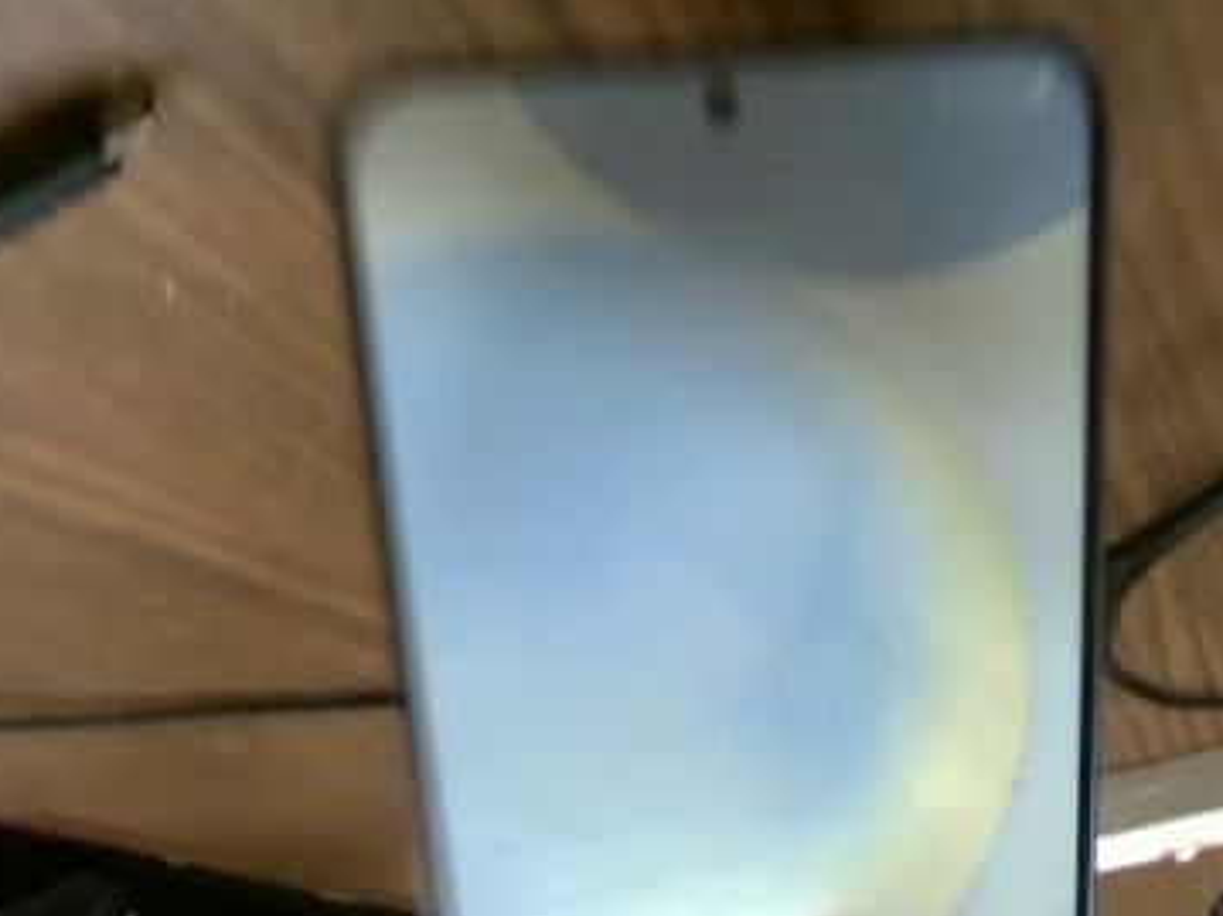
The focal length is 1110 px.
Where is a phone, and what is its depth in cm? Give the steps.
Position in the image: (727, 274)
Edge pixels: (396, 601), (1095, 601)
Size in the image = 1095 − 396 = 699 px
Real size ≈ 7.1 cm
Depth = focal length × real size / size in the image = 1110 × 7.1 / 699 = 11.3 cm
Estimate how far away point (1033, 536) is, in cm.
11.2
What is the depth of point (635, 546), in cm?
11.0
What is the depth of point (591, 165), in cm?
10.2
